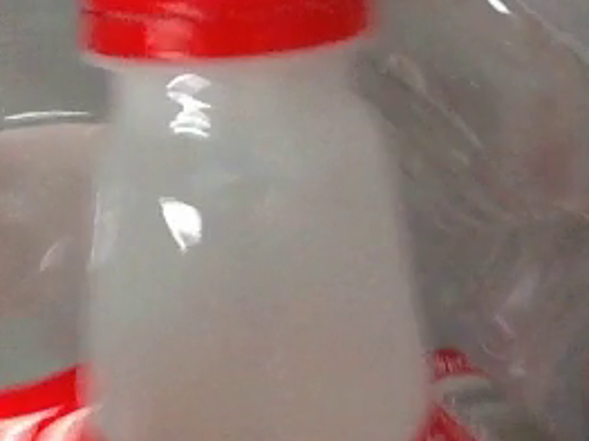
Need depth of point 234,410 from the camera. [millimetres] Leave out the unit.
87
Give the depth of point 202,249 relative to the camera. [millimetres] Leave out the unit.
85
Range to point 222,48 (millimetres)? Leave out the unit.
79
Could you estimate how far point 187,177 is from the camera (millimetres)? Leave out the unit.
84
What's the camera's distance to point 153,204 (millimetres)? Leave out the unit.
86
Is the separation between point 283,357 and the camera under 100 millimeters? Answer yes or no.
yes
